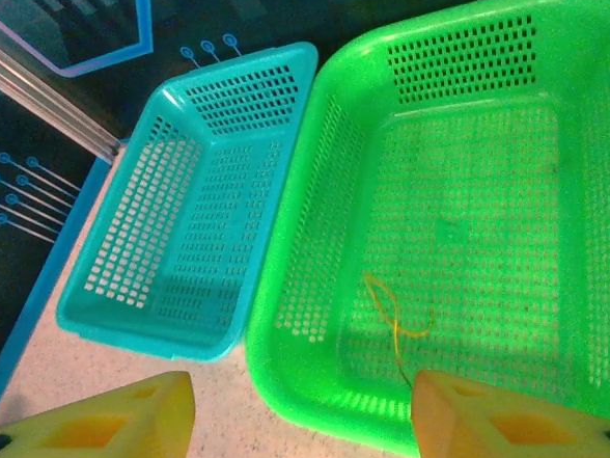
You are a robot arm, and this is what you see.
Prompt: How far back from the lens is the spot at pixel 393,104?
Response: 46.6 cm

Prompt: How much is the distance from the spot at pixel 393,104 to the green basket at pixel 304,330?
Response: 27.5 cm

Prompt: What is the depth value of the spot at pixel 66,263?
Response: 66.0 cm

Prompt: Please compute the straight-line distance between the spot at pixel 326,132 and the spot at pixel 311,395.
Response: 24.8 cm

Prompt: Can you tell how much farther the camera is from the green basket at pixel 304,330 than from the spot at pixel 311,395?
Response: 5.5 cm

Prompt: what is the distance from camera to the spot at pixel 200,218 minus the distance to the spot at pixel 356,180
Response: 10.7 cm

